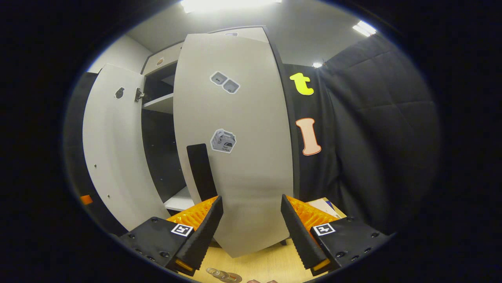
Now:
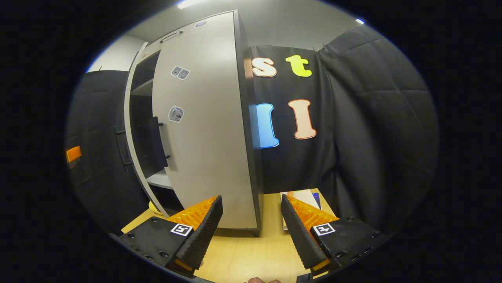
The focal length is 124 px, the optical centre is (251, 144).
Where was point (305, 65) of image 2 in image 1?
[307, 83]
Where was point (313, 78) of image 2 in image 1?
[315, 96]
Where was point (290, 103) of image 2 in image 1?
[297, 123]
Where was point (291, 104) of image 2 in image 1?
[298, 123]
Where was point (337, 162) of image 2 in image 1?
[341, 172]
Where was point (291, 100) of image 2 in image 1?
[297, 119]
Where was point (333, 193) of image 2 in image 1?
[339, 199]
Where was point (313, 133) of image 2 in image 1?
[319, 148]
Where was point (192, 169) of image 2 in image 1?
[241, 196]
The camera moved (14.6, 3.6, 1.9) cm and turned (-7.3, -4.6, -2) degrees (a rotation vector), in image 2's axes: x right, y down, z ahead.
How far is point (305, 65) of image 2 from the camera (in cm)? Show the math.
Same point in image 1: (307, 83)
Lens distortion: too large to triangulate
Depth ≈ 77.1 cm
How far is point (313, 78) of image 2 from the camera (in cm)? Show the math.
Same point in image 1: (315, 96)
Lens distortion: too large to triangulate
Depth ≈ 78.0 cm
